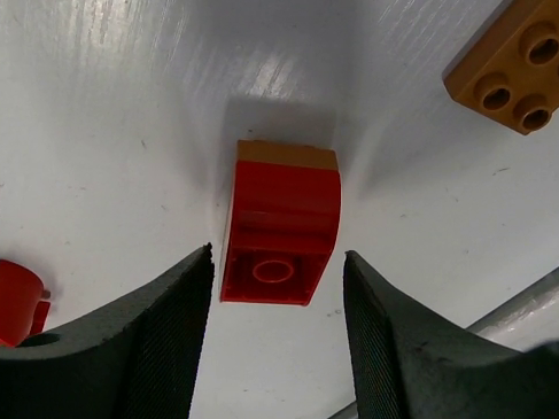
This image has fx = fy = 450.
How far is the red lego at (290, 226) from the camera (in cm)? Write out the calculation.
Actual size ≈ 3.3 cm
Opposite edges: (230, 219), (338, 232)
Size in the image = √((338 − 230)² + (232 − 219)²) = 109 px
Distance from the camera = focal length × actual size ÷ size in the image = 450 × 3.3 ÷ 109 = 13.6 cm
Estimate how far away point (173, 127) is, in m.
0.14
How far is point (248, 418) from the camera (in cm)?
36.3
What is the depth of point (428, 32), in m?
0.12
